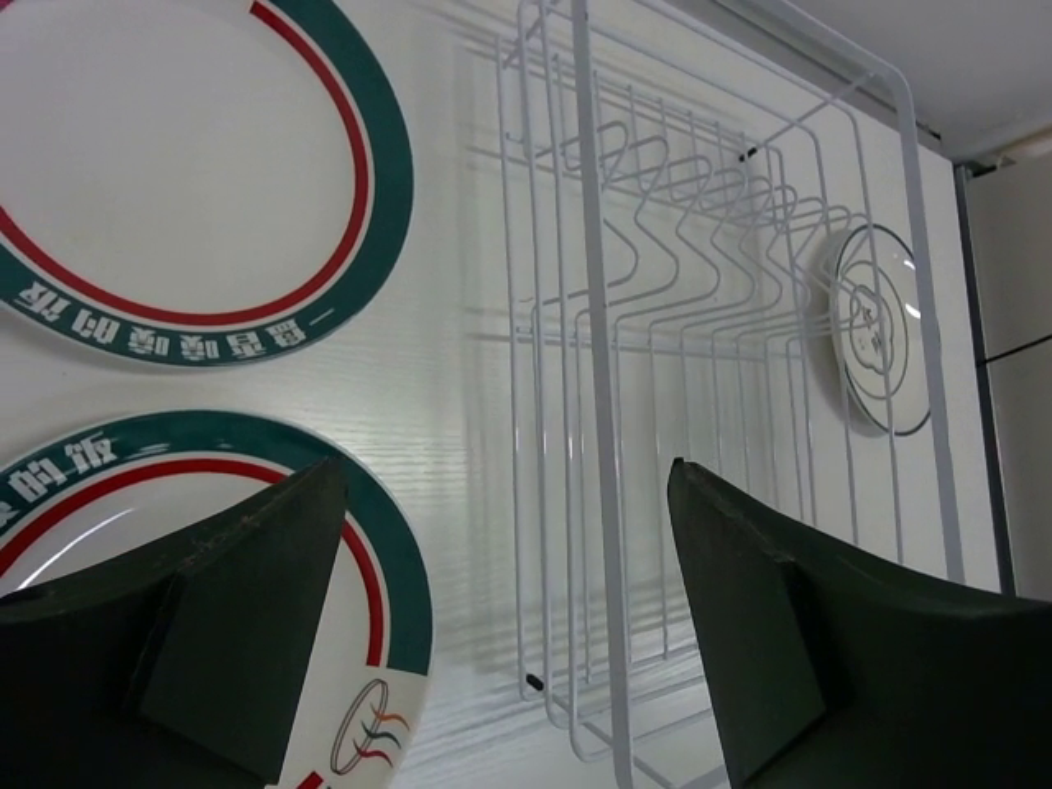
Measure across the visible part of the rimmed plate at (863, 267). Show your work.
Physical span ≈ 20.2 cm
Edge pixels: (865, 225), (887, 431)
Apparent span = √((887 - 865)² + (431 - 225)²) = 207 px
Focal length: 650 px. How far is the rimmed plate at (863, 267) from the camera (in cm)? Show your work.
Depth = focal length · physical span / apparent span = 650 · 20.2 / 207 = 63.4 cm
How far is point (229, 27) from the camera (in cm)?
29.1
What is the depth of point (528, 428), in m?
0.370
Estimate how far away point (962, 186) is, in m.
0.968
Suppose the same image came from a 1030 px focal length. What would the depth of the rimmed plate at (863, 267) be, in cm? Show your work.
Depth = focal length · physical span / apparent span = 1030 · 20.2 / 207 = 100.5 cm
